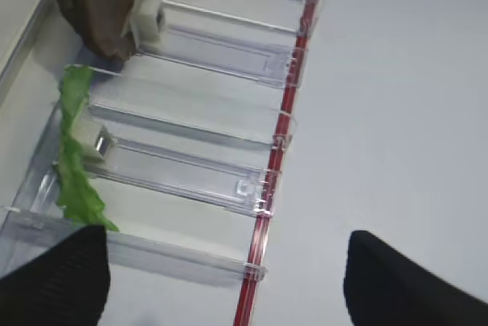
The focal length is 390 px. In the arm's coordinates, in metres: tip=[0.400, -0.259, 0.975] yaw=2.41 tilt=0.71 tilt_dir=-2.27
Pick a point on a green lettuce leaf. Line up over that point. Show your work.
Green lettuce leaf: pixel (78, 207)
Where the gripper would land: (236, 279)
Error right in the picture: about -0.105 m
Error up in the picture: about 0.045 m
Picture right, in the arm's axes = (cos(yaw), sin(yaw)) = (cos(2.41), sin(2.41)) = (-0.744, 0.668)
Picture up, in the arm's axes = (-sin(yaw), cos(yaw)) = (-0.668, -0.744)
Move = error right * picture right + error up * picture up = -0.105 * (-0.744, 0.668) + 0.045 * (-0.668, -0.744) = (0.048, -0.104) m
Goal = tip + move = (0.400, -0.259) + (0.048, -0.104) = (0.448, -0.363) m
Distance to move = sqrt(0.048^2 + (-0.104)^2) = 0.115 m
Lined up to begin with (within 0.02 m)? 0.115 >= 0.02, so no
